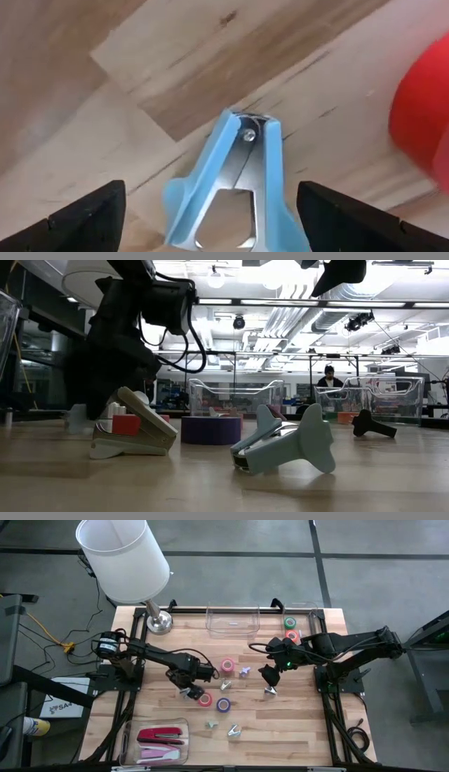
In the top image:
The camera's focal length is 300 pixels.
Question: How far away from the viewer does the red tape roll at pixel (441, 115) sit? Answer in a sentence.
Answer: Measured from the camera, the red tape roll at pixel (441, 115) is 8.7 cm away.

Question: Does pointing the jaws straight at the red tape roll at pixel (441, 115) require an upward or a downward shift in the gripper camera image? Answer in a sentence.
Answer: As shown by the wrist cam, the gripper reaches the red tape roll at pixel (441, 115) in aim by moving up.

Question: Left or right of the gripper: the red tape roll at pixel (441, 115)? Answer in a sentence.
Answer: The red tape roll at pixel (441, 115) is positioned to the gripper's right.

